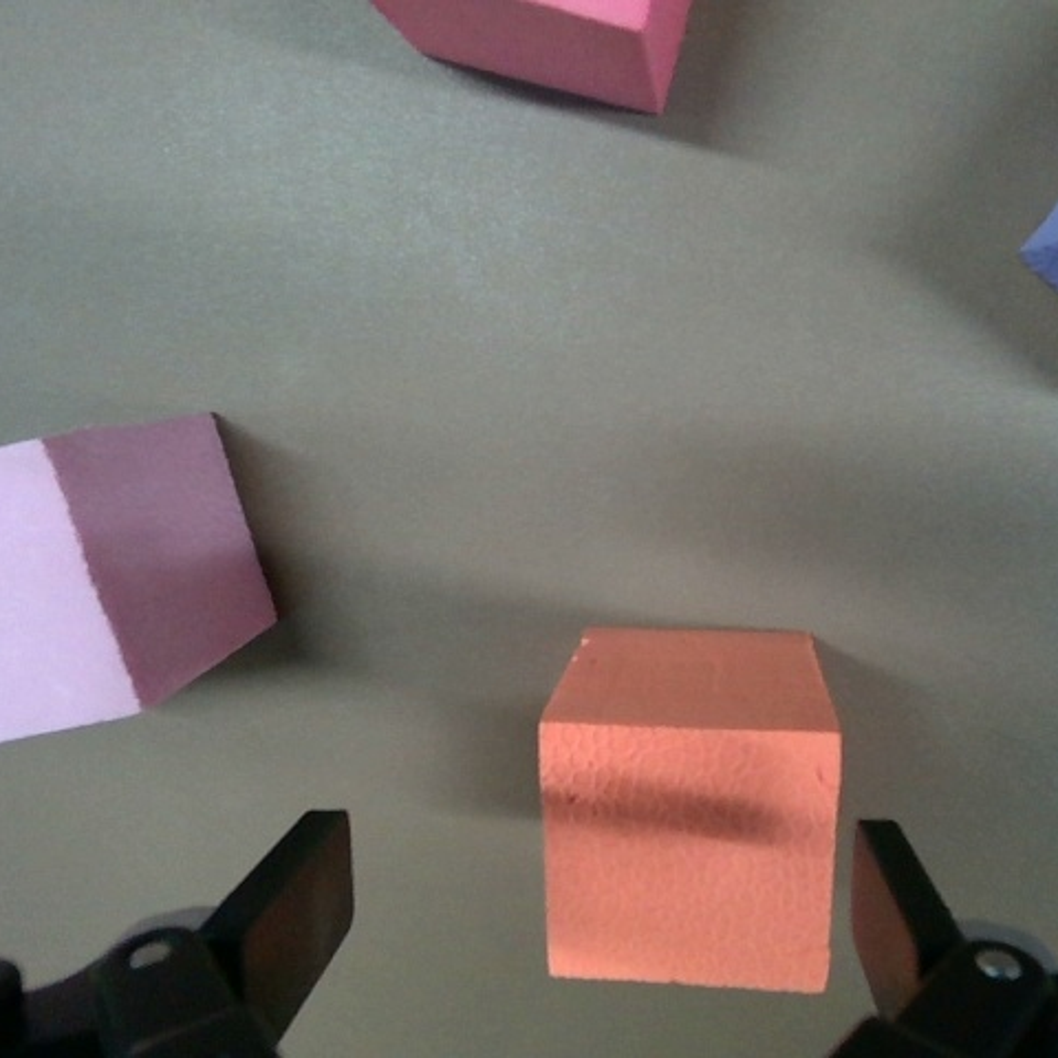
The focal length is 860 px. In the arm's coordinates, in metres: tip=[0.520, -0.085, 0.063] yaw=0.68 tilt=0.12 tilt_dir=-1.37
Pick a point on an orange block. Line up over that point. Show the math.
Orange block: pixel (691, 834)
Going straight down, the gripper lands at: (608, 837)
Offset right in the image ≈ 0.017 m
Offset up in the image ≈ 0.000 m
Image right, in the arm's axes = (cos(yaw), sin(yaw)) = (cos(0.68), sin(0.68)) = (0.778, 0.629)
Image up, in the arm's axes = (-sin(yaw), cos(yaw)) = (-0.629, 0.778)
Move = offset right × image right + offset up × image up = 0.017 × (0.778, 0.629) + 0.000 × (-0.629, 0.778) = (0.013, 0.011) m
New position = tip + move = (0.520, -0.085) + (0.013, 0.011) = (0.533, -0.074) m
Distance to move = √(0.013² + 0.011²) = 0.017 m
Lined up already (within 0.02 m)? 0.017 < 0.02, so yes
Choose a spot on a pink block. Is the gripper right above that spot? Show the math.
Pink block: pixel (78, 605)
Going straight down, the gripper lands at: (608, 837)
Offset right in the image ≈ -0.106 m
Offset up in the image ≈ 0.049 m
Image right, in the arm's axes = (cos(yaw), sin(yaw)) = (cos(0.68), sin(0.68)) = (0.778, 0.629)
Image up, in the arm's axes = (-sin(yaw), cos(yaw)) = (-0.629, 0.778)
Move = offset right × image right + offset up × image up = -0.106 × (0.778, 0.629) + 0.049 × (-0.629, 0.778) = (-0.113, -0.029) m
New position = tip + move = (0.520, -0.085) + (-0.113, -0.029) = (0.407, -0.114) m
Distance to move = √((-0.113)² + (-0.029)²) = 0.117 m
Lined up (within 0.02 m)? 0.117 ≥ 0.02, so no
